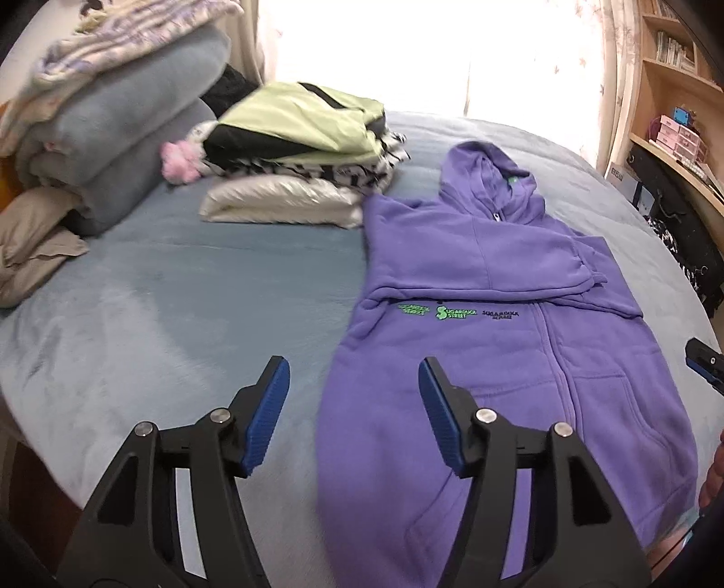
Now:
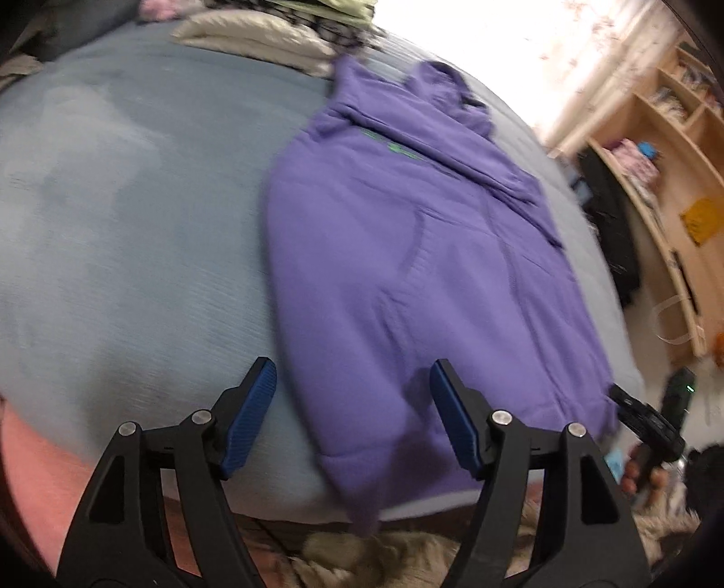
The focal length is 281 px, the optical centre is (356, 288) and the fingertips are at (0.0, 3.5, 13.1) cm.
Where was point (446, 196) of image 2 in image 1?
[501, 352]
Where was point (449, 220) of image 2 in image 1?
[504, 390]
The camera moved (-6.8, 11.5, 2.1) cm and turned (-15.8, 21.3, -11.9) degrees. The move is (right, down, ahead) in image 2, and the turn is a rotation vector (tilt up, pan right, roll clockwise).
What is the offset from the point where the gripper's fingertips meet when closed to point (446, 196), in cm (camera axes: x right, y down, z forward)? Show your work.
Same point in image 1: (501, 352)
Lens distortion: too large to triangulate
Estimated depth ≈ 29.8 cm
Right of the camera ≈ 10.4 cm
Down from the camera ≈ -10.5 cm
Offset = (right, down, depth) - fingertips = (10.4, -10.5, 29.8) - (0.0, 3.5, 13.1) = (10.4, -14.0, 16.7) cm
Would the fingertips close on that exact spot? no
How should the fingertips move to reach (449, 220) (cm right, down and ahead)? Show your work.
Same point in image 1: (504, 390)
Lens distortion: too large to triangulate
Estimated depth ≈ 26.4 cm
Right of the camera ≈ 9.3 cm
Down from the camera ≈ -6.7 cm
Offset = (right, down, depth) - fingertips = (9.3, -6.7, 26.4) - (0.0, 3.5, 13.1) = (9.3, -10.2, 13.3) cm
Would the fingertips close on that exact spot? no
